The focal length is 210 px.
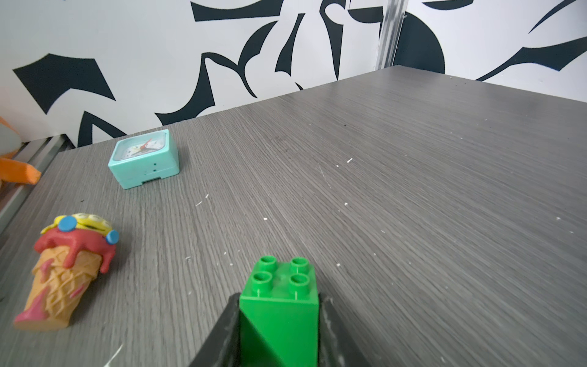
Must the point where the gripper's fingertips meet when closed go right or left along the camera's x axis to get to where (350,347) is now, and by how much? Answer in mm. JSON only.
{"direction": "right", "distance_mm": 21}

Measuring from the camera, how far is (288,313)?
8.0 centimetres

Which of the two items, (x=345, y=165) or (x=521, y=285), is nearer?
(x=521, y=285)

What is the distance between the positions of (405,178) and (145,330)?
0.236 metres

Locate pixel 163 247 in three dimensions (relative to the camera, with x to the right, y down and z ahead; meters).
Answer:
(-0.095, 0.046, 0.163)

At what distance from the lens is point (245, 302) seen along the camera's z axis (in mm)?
81

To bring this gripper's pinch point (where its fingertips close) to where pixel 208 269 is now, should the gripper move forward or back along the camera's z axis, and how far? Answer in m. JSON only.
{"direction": "forward", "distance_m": 0.051}

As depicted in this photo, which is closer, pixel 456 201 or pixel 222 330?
pixel 222 330

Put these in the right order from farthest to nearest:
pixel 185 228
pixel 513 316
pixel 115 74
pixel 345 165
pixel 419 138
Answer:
pixel 115 74, pixel 419 138, pixel 345 165, pixel 185 228, pixel 513 316

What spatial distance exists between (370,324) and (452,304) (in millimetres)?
50

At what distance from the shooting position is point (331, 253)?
0.487 feet

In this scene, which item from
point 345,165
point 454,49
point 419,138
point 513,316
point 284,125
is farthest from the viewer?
point 454,49

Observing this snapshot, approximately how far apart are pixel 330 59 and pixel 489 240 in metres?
0.489

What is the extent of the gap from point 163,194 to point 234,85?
1.042 feet

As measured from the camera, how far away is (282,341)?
0.263ft

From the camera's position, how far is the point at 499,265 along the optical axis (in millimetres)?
134

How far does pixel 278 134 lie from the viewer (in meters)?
0.295

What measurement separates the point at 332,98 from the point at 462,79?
0.287 m

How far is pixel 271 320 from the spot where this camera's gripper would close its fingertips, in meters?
0.016

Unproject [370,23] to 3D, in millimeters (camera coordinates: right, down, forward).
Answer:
(218, -372, 507)

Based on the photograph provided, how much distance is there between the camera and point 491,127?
0.887 ft

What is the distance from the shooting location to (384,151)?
24.4 cm

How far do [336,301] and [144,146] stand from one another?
9.59 inches

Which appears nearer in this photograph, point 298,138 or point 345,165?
point 345,165

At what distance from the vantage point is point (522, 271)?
0.427ft

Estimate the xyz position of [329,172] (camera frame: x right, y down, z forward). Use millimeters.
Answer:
(50, -13, 220)

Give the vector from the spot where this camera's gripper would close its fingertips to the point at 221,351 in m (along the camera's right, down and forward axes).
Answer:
(-0.021, 0.001, -0.028)
